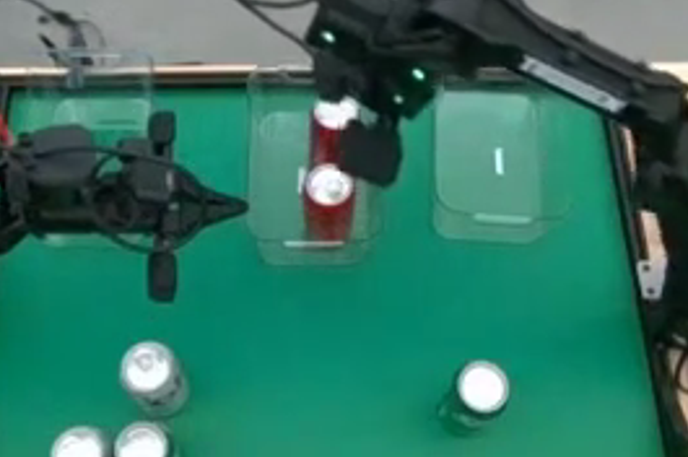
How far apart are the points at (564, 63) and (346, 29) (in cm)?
18.0
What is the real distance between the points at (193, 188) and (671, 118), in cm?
43.8
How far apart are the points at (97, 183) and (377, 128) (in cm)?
27.7
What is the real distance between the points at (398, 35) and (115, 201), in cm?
31.7
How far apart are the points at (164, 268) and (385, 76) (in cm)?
27.2
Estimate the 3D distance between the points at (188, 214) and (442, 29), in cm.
31.2
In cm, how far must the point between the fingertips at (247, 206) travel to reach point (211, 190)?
4.2
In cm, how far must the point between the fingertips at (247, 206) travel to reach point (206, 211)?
4.7
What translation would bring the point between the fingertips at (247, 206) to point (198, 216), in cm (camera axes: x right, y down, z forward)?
-4.7, 1.0, -3.0
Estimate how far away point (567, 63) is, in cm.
65.6
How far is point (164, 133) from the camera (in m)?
0.827
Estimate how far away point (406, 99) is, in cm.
76.5
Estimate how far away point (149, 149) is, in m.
0.766
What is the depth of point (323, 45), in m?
0.791
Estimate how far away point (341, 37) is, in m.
0.706
